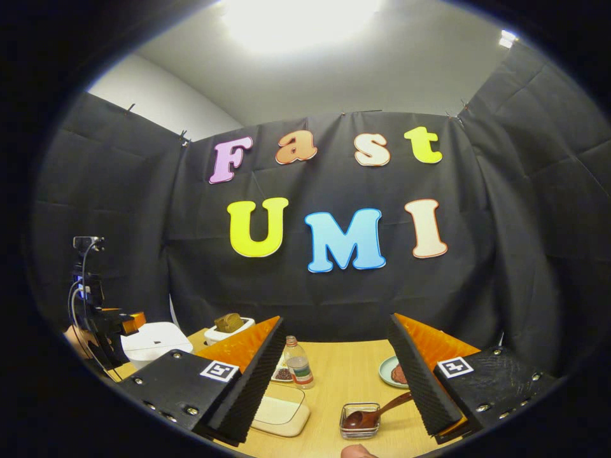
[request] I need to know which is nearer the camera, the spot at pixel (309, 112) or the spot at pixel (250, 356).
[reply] spot at pixel (250, 356)
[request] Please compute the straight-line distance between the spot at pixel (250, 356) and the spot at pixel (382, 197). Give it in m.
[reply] 0.932
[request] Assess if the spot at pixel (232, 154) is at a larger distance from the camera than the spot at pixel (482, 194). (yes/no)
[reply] yes
